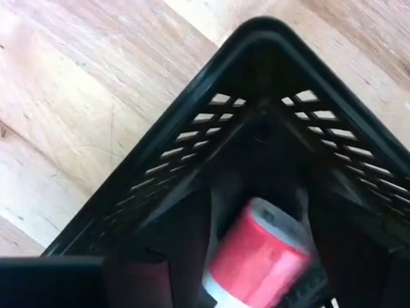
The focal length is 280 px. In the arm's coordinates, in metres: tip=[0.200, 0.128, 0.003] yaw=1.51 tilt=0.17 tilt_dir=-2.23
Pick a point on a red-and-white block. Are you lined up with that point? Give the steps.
Red-and-white block: at (262, 252)
Where the gripper would land: (265, 200)
Error right in the image ≈ 0.000 m
Error up in the image ≈ -0.012 m
Image right, in the arm's axes = (cos(yaw), sin(yaw)) = (cos(1.51), sin(1.51)) = (0.061, 0.998)
Image up, in the arm's axes = (-sin(yaw), cos(yaw)) = (-0.998, 0.061)
Move = error right × image right + error up × image up = 0.000 × (0.061, 0.998) + (-0.012) × (-0.998, 0.061) = (0.012, -0.001) m
Target = tip + move = (0.200, 0.128) + (0.012, -0.001) = (0.212, 0.127) m
Length of the move = √(0.012² + (-0.001)²) = 0.012 m
Lined up (within 0.02 m)? 0.012 < 0.02, so yes
